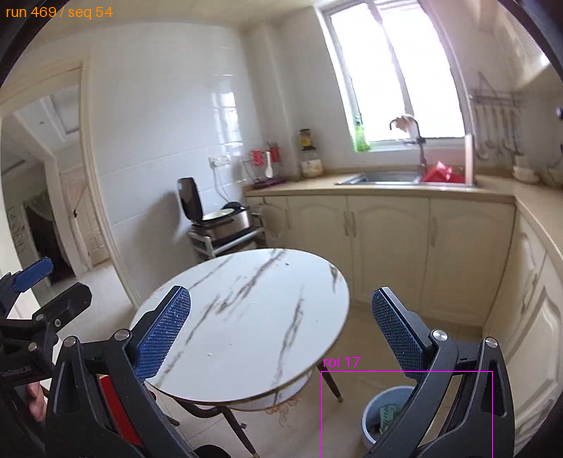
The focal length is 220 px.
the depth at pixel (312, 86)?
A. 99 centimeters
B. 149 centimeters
B.
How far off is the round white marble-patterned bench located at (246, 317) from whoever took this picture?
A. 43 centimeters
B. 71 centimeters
A.
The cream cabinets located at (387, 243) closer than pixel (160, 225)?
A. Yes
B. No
A.
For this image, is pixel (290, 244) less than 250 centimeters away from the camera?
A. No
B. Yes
B.
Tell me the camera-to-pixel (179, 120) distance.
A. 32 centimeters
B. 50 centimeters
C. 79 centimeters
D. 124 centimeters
D.
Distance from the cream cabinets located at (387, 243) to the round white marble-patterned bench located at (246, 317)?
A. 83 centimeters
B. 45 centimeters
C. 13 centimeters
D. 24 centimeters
A.
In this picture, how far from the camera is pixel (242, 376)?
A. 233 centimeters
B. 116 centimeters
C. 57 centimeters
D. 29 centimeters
D.
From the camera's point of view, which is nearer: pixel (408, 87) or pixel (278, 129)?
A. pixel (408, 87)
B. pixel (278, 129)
A.
